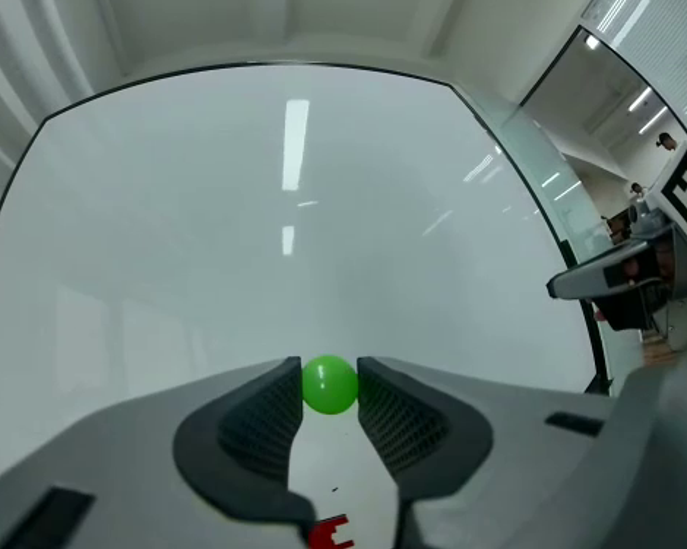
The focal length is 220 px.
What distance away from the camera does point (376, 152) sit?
331mm

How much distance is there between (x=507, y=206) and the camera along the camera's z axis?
1.227 feet

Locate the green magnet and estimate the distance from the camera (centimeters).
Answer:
[329, 384], 10.3 centimeters

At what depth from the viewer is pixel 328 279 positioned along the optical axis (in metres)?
0.25

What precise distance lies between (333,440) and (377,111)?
531 mm

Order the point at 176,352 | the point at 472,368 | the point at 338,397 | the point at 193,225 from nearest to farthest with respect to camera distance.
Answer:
the point at 338,397, the point at 176,352, the point at 193,225, the point at 472,368

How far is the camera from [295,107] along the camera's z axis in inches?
12.99

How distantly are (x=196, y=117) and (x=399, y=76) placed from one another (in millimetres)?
533

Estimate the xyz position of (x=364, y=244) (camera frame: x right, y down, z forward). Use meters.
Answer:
(0.027, -0.037, 0.272)

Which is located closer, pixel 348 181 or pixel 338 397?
pixel 338 397

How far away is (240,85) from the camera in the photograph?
1.066ft

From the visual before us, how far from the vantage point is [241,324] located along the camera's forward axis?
8.38 inches

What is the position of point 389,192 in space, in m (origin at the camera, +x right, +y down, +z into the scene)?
(0.069, -0.121, 0.309)

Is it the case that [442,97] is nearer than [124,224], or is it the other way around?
[124,224]

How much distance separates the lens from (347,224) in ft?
0.90

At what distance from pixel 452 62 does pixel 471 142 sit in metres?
2.39

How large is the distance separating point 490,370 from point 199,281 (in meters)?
0.37

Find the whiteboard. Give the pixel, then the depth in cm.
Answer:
[275,235], 25.0 cm

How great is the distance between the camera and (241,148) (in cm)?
27.7
